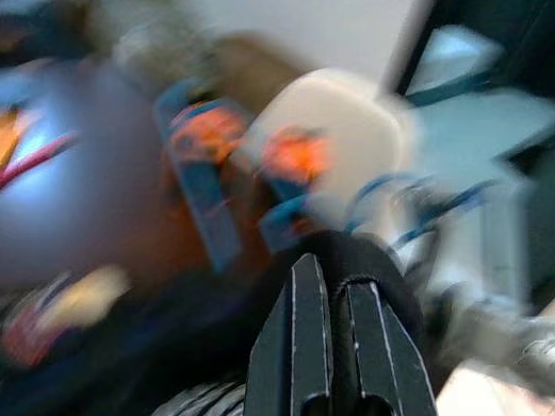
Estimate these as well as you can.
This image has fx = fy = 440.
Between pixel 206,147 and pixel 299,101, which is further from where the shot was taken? Pixel 299,101
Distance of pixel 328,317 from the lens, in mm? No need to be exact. Roughly 81 millimetres
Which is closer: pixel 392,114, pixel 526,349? Pixel 526,349
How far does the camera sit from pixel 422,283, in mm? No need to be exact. Roughly 350 millimetres
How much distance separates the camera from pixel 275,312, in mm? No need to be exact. Roughly 85 millimetres
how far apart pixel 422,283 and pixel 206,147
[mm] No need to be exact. Roughly 282 millimetres
